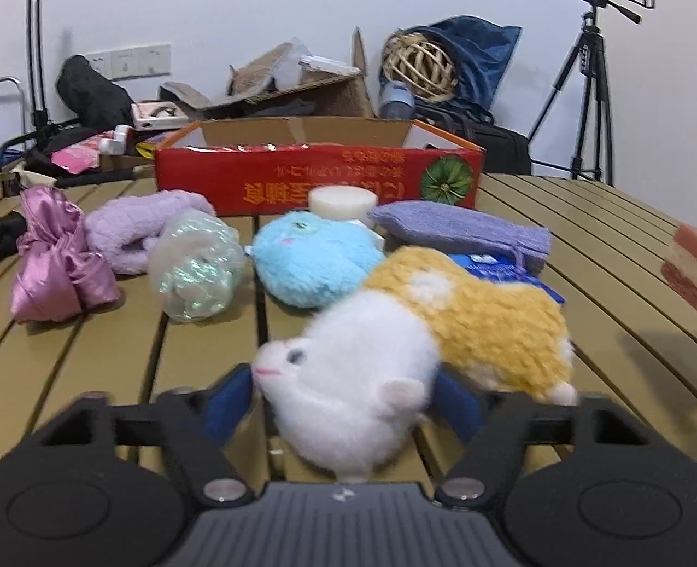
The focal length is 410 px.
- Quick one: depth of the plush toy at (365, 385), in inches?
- 5.0 in.
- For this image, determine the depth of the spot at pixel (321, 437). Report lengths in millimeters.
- 126 mm.
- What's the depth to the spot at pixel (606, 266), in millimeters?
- 328 mm.
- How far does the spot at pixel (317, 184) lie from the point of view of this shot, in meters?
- 0.382 m.
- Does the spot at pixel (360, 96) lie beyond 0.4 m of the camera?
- Yes.
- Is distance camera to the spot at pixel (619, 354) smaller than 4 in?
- No.
